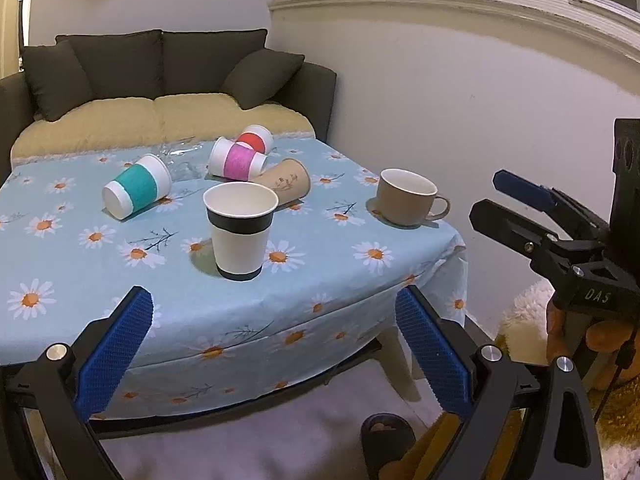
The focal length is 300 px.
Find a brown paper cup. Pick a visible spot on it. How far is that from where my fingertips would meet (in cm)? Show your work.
Where the fingertips would meet: pixel (275, 284), depth ≈ 13.1 cm
Brown paper cup: pixel (286, 178), depth ≈ 46.0 cm
Ahead = object depth - fingertip depth = 46.0 - 13.1 = 32.9 cm
Right of the fingertips ≈ 1.6 cm
Down from the fingertips ≈ -7.5 cm
Total distance = √(ahead² + right² + down²) = √(32.9² + 1.6² + (-7.5)²) = 33.8 cm
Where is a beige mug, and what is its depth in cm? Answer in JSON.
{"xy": [406, 196], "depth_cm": 43.5}
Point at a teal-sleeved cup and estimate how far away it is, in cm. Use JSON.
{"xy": [144, 183], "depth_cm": 40.8}
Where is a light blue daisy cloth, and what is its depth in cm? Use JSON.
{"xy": [46, 265], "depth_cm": 29.5}
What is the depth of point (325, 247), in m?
0.404
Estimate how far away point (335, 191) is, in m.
0.561
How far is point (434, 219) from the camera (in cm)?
47.8
